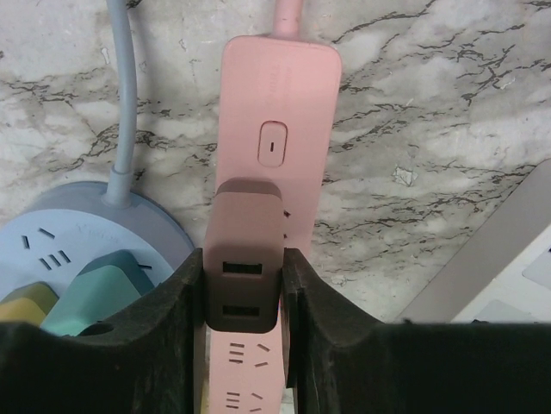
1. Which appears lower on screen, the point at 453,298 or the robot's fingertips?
the point at 453,298
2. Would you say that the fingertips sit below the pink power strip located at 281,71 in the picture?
yes
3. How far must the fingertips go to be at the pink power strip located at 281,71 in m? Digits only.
0.07
